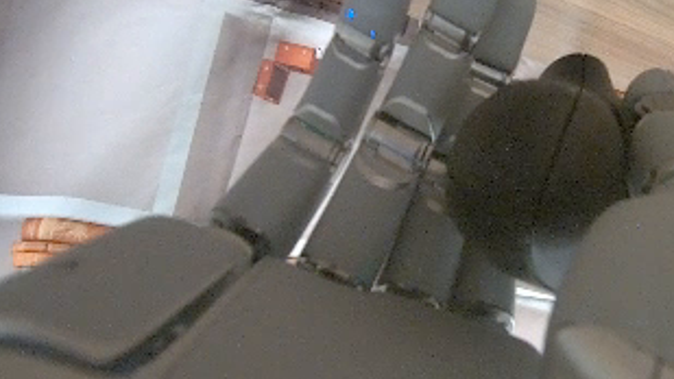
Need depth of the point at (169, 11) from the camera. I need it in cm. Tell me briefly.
The distance from the camera to the point at (169, 11) is 47.9 cm.
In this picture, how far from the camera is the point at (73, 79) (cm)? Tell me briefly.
The point at (73, 79) appears at a camera distance of 48.5 cm.
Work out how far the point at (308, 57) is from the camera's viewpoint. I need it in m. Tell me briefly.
Along the camera's viewing axis, the point at (308, 57) is 0.485 m out.
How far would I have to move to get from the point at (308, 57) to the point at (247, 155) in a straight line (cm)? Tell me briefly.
The straight-line distance between the point at (308, 57) and the point at (247, 155) is 10.5 cm.
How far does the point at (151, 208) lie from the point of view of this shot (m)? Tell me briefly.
From where the picture was taken, the point at (151, 208) is about 0.512 m away.
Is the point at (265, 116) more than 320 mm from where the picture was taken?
Yes
